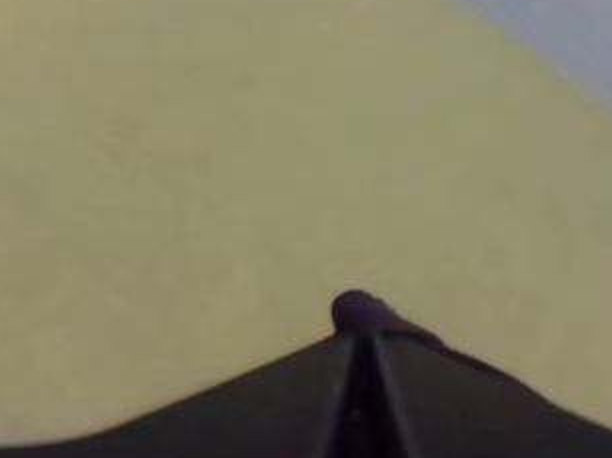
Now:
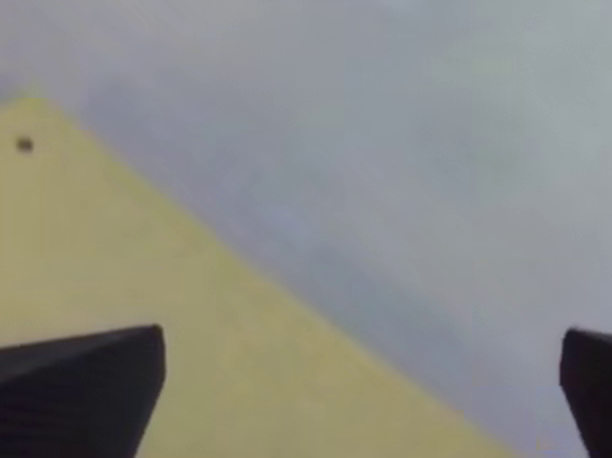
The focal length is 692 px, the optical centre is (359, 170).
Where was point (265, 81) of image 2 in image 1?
out of view
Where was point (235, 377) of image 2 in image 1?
out of view
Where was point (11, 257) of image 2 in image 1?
out of view
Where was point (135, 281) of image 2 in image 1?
out of view
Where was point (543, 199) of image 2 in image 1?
out of view
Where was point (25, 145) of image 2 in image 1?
out of view
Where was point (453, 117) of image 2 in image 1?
out of view
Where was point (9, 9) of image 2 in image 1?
out of view
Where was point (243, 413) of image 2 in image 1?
out of view
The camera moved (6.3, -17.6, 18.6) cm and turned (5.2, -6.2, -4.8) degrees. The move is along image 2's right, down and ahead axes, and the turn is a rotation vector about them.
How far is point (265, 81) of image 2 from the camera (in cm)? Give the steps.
In image 1: out of view, so can't triangulate
Depth ≈ 39.2 cm
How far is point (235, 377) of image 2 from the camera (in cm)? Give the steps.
In image 1: out of view, so can't triangulate
Depth ≈ 23.9 cm
